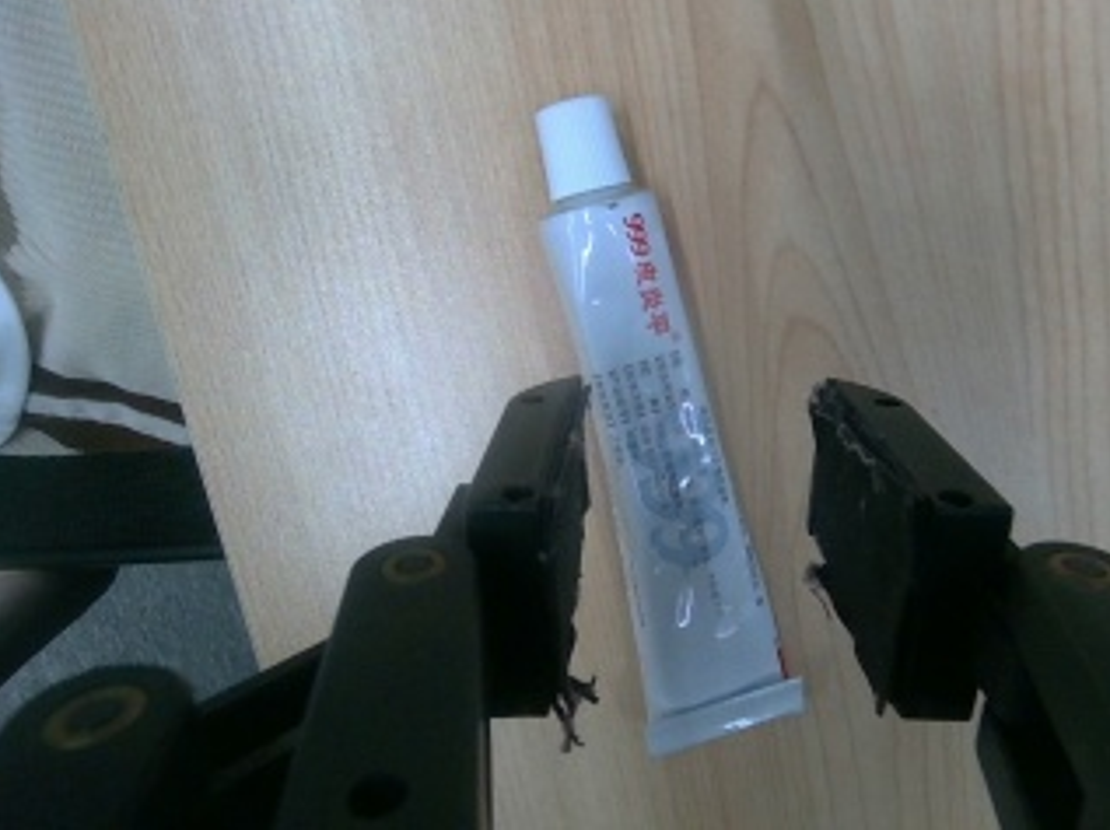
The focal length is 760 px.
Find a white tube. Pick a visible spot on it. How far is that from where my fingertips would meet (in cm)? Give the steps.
Where the fingertips would meet: pixel (685, 453), depth ~ 11.2 cm
White tube: pixel (716, 681), depth ~ 15.5 cm
Forward = object depth - fingertip depth = 15.5 - 11.2 = 4.3 cm
Right of the fingertips ~ 1.0 cm
Down from the fingertips ~ 4.9 cm
Distance = sqrt(forward**2 + right**2 + down**2) = sqrt(4.3**2 + 1.0**2 + 4.9**2) = 6.6 cm
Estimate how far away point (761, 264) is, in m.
0.153
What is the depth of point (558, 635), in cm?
7.9
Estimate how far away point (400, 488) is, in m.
0.157
